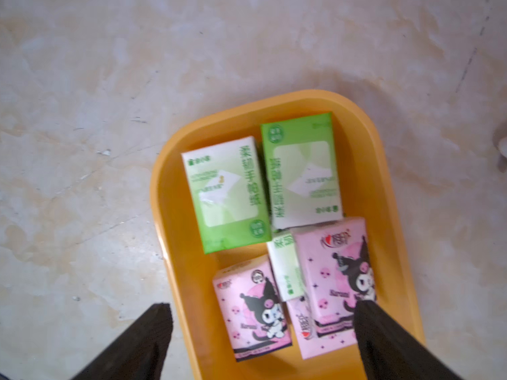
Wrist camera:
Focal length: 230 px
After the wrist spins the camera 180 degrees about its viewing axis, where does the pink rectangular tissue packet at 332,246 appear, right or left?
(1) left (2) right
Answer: 1
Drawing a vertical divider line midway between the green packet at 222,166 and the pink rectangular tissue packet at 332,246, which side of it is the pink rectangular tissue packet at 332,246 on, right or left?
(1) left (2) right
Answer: 2
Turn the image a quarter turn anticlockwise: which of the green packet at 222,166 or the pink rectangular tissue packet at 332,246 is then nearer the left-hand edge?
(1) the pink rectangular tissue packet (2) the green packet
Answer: 2
